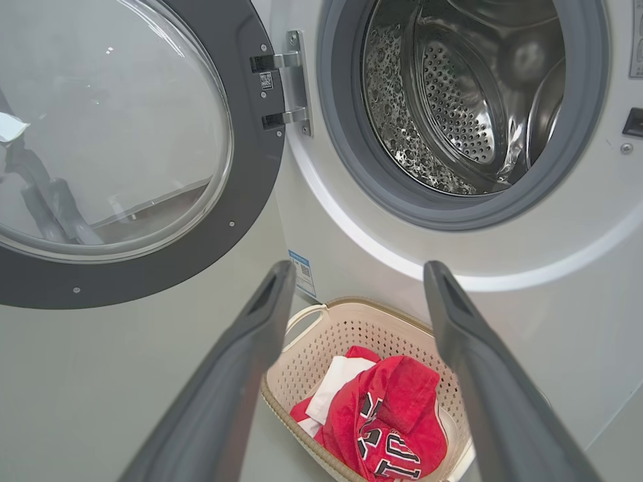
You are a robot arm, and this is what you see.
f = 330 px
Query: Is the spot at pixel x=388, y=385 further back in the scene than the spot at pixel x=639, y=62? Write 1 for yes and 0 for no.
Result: 1
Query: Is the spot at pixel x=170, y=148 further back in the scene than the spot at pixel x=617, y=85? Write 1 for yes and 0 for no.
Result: 1
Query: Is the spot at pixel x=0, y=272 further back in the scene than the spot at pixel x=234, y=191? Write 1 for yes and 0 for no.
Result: 0
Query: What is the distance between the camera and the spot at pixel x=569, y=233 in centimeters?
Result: 30.3 centimeters
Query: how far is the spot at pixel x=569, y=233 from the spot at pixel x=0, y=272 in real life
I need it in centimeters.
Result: 57.1 centimeters
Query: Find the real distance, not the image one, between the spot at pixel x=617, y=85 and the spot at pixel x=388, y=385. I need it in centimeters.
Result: 38.5 centimeters
